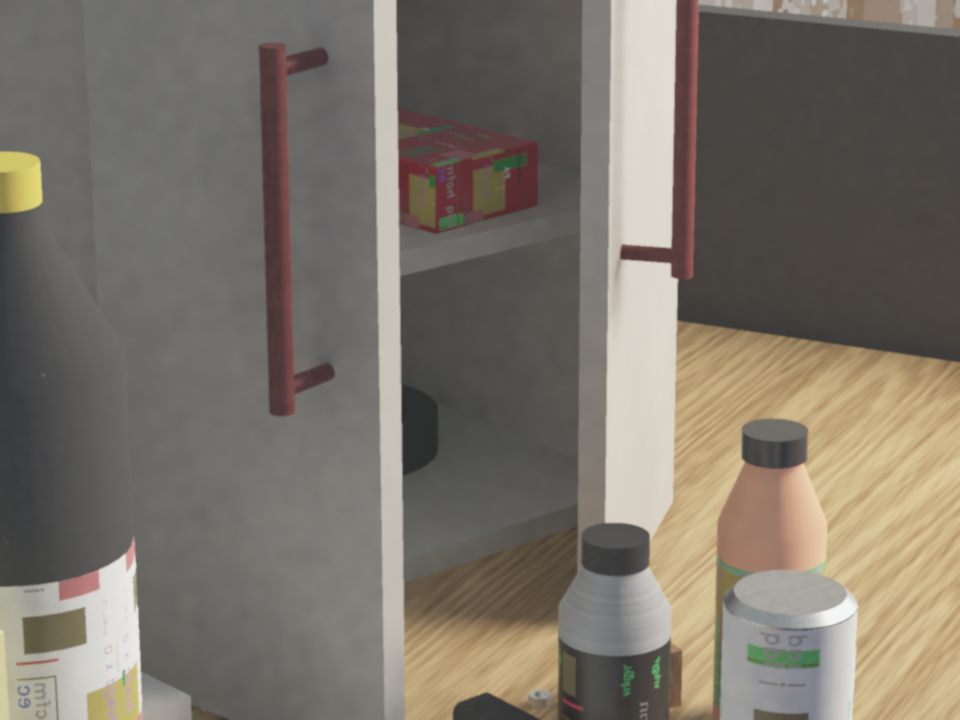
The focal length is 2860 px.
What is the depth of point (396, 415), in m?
1.23
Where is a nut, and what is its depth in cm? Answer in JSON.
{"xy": [539, 698], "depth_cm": 134.3}
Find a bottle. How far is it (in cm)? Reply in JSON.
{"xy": [614, 631], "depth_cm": 123.5}
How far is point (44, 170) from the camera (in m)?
1.34
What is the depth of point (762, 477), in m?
1.27
